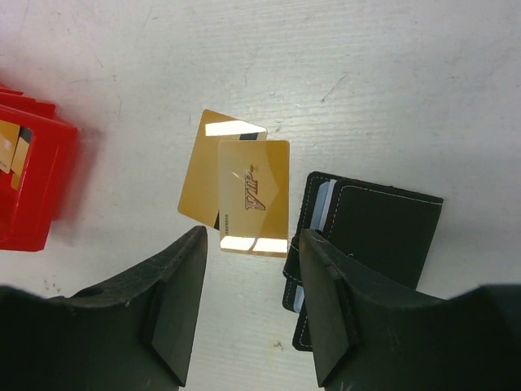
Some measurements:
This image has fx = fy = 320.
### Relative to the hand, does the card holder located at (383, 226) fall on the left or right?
Right.

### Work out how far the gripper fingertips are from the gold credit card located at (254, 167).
Approx. 0.092 m.

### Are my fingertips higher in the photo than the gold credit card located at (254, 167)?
No.

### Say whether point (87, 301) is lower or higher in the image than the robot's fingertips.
Lower.

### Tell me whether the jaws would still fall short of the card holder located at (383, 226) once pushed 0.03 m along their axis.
No.

